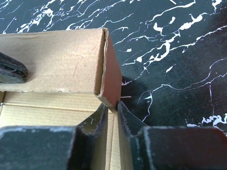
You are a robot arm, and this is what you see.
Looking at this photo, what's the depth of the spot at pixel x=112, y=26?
0.211 meters.
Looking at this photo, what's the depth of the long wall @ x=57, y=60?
0.102 meters.
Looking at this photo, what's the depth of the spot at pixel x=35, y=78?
0.101 meters.
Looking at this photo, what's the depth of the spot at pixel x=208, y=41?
0.159 meters.
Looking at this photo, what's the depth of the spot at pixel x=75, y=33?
0.107 meters.
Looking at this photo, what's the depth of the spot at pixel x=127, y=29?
0.201 meters.
